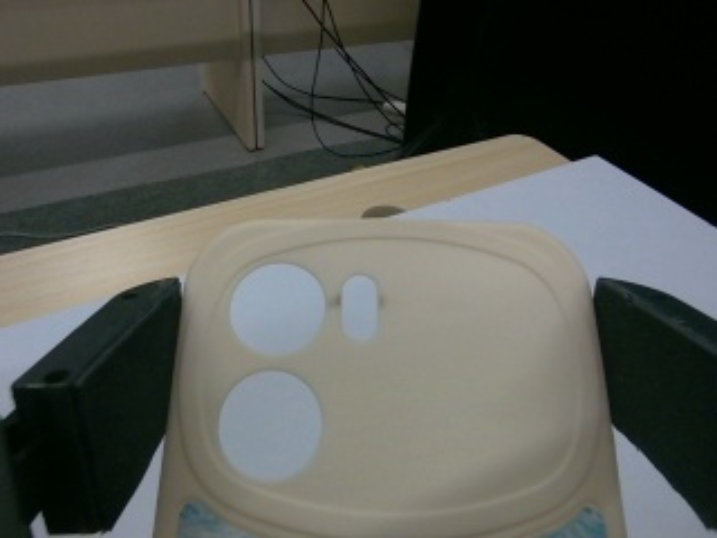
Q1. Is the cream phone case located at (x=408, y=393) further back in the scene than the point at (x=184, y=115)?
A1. No.

